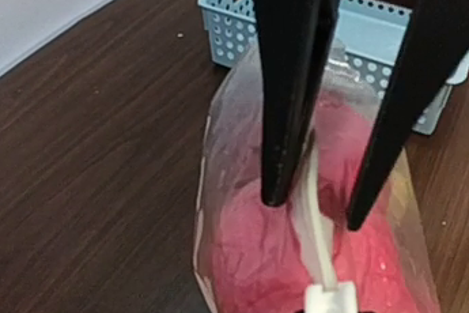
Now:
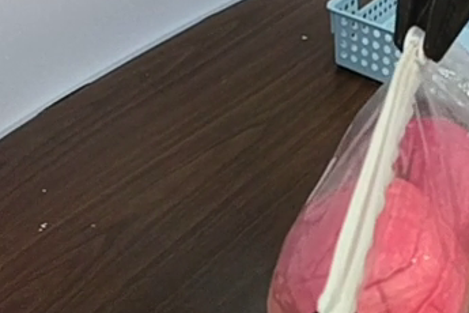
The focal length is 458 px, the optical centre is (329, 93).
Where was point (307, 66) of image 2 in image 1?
[183, 66]
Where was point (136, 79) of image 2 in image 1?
[8, 97]
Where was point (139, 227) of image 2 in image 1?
[21, 265]
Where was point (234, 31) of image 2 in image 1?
[107, 34]
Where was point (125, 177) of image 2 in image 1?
[3, 209]
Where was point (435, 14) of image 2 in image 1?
moved
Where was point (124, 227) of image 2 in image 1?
[6, 266]
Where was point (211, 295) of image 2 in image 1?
out of view
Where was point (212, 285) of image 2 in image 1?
out of view
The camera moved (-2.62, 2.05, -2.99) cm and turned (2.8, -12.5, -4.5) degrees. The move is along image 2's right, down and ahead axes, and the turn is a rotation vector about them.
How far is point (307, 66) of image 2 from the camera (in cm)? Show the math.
Same point in image 1: (183, 66)
Lens distortion: too large to triangulate
Depth by eye ≈ 58.1 cm
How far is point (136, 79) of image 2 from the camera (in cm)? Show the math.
Same point in image 1: (8, 97)
Lens distortion: too large to triangulate
Depth by eye ≈ 55.8 cm
